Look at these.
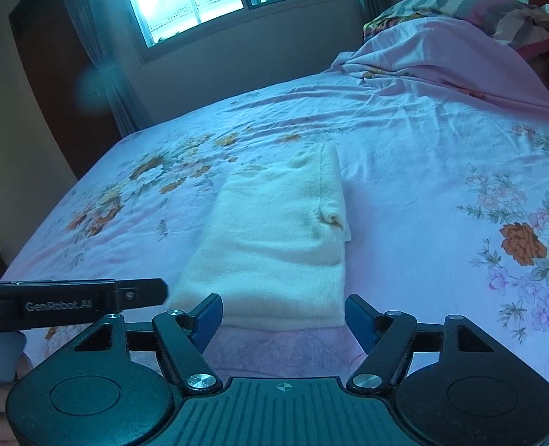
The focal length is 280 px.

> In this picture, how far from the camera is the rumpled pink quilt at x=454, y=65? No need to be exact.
About 51 cm
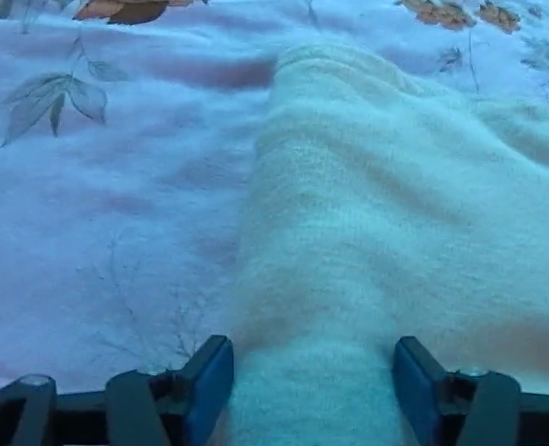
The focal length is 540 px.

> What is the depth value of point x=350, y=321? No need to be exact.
About 16 cm
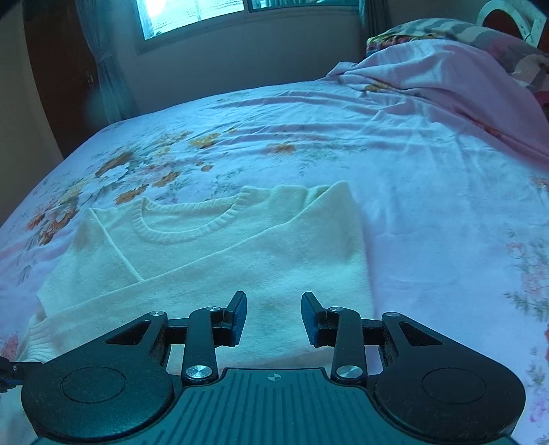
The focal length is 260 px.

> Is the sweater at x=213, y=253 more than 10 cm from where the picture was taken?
Yes
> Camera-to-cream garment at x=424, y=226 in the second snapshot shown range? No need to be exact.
About 19 cm
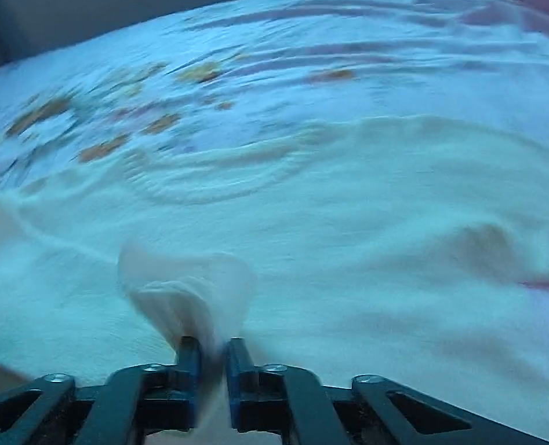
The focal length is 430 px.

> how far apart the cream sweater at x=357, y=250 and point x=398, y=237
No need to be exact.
About 3 cm
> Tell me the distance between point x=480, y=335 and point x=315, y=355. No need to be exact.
About 8 cm
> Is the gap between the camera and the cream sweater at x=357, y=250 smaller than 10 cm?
No
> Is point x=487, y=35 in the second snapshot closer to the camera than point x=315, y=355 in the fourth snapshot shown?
No
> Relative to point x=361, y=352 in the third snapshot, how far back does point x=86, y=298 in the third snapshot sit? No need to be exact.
About 16 cm
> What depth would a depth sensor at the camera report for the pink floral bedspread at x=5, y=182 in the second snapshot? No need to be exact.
About 22 cm
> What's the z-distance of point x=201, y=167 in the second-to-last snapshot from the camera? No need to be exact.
About 42 cm
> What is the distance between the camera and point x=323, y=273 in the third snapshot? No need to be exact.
About 21 cm
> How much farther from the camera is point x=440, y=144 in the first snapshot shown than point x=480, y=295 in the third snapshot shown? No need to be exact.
24 cm
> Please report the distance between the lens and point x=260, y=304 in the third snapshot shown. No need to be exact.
About 20 cm
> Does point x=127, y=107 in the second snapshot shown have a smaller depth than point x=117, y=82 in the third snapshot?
Yes
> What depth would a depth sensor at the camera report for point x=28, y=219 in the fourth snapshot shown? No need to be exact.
About 33 cm
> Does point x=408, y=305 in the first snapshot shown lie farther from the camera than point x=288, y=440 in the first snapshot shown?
Yes
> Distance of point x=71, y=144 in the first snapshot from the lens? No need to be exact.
About 214 cm
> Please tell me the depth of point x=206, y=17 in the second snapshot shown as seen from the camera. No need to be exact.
About 31 cm
